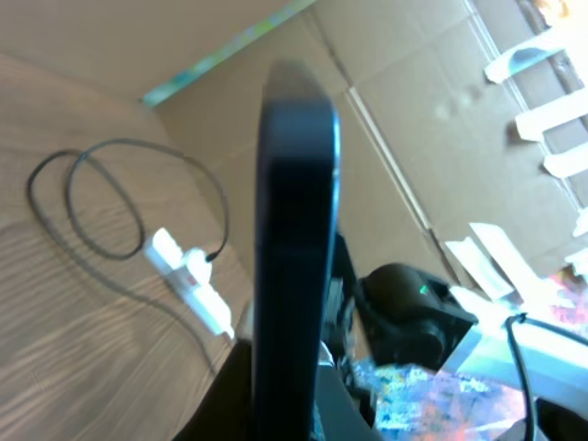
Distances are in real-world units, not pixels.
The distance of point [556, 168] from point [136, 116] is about 0.948 m.
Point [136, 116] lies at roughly 0.855 m from the camera.
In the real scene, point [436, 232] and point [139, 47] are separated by 0.766 m, point to point.
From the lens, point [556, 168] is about 0.936 m away.
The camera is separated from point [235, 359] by 0.078 m.
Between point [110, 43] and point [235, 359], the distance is 0.733 m.
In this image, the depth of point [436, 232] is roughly 0.980 m.
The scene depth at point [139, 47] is 0.719 m.
